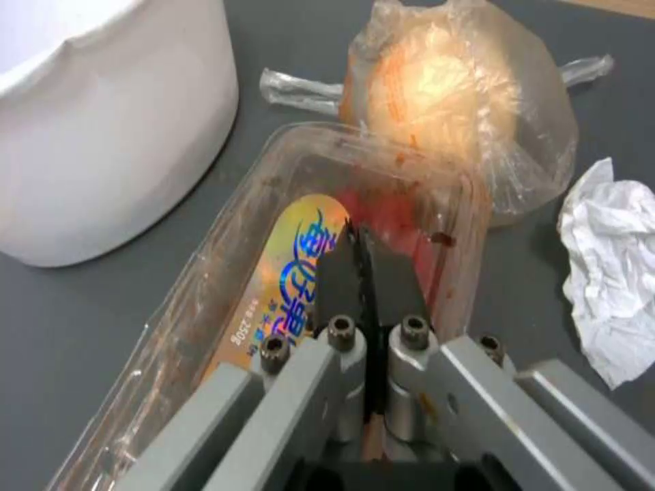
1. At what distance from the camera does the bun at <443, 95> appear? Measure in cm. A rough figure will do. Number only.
13
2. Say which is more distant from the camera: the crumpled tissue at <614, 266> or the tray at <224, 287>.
tray
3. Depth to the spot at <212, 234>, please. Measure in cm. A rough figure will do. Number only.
18
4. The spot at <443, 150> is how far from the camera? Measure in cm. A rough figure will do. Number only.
13
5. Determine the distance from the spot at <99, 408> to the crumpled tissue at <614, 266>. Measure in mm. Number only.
213
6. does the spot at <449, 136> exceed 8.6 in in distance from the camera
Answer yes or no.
no
